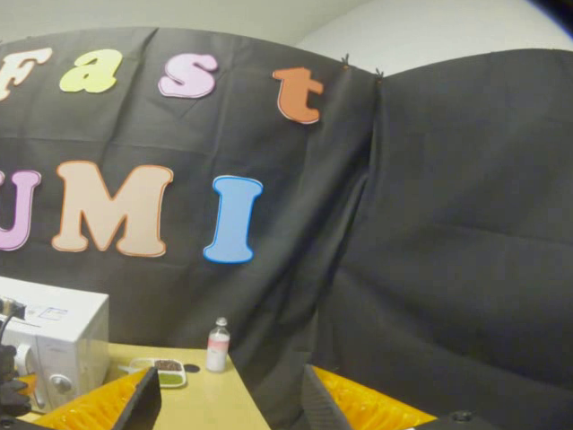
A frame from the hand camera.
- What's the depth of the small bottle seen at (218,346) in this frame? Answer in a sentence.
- The depth at the small bottle seen at (218,346) is 73.3 cm.
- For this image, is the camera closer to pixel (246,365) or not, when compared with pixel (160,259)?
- No.
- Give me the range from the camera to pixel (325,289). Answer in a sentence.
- The image puts pixel (325,289) at a depth of 102.9 cm.
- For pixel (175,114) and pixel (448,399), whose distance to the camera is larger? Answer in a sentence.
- Between pixel (175,114) and pixel (448,399), the one lying at greater depth is pixel (175,114).
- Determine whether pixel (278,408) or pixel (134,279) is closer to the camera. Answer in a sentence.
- The nearer to the camera, of pixel (278,408) and pixel (134,279), is pixel (134,279).
